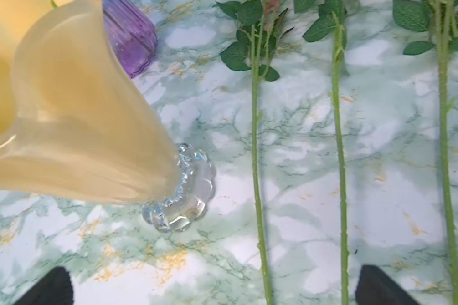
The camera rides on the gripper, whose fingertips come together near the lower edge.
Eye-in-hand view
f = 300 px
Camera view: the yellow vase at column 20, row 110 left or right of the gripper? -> Left
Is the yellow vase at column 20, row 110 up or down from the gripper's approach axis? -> Up
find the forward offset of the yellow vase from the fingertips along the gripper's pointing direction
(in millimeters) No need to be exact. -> 55 mm
